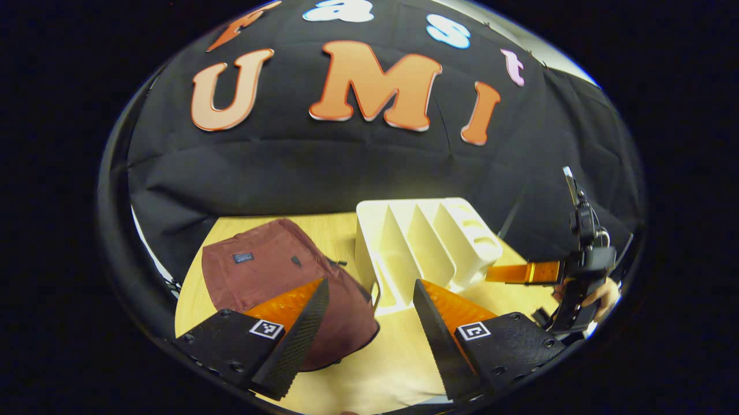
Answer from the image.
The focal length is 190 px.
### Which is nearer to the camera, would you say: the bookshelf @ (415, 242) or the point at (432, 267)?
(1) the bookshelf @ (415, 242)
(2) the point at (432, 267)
(2)

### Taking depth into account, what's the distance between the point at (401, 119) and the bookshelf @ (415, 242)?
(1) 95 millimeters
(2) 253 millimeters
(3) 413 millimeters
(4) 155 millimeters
(3)

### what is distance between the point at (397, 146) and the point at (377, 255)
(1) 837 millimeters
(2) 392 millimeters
(2)

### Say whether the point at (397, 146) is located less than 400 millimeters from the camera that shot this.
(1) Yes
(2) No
(2)

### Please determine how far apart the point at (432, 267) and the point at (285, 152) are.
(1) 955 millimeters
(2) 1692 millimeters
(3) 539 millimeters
(3)

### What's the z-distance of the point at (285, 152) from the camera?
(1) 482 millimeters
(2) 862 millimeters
(1)

